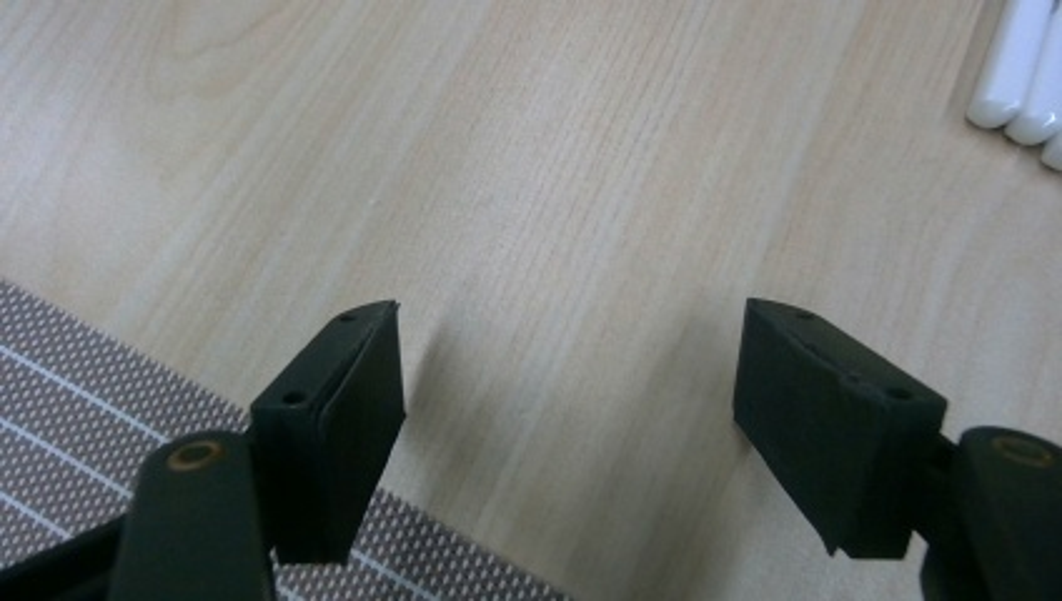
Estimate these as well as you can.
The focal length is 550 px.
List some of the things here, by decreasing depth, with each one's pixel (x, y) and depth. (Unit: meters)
brown patterned placemat: [81, 409]; 0.118 m
white marker: [1015, 48]; 0.110 m

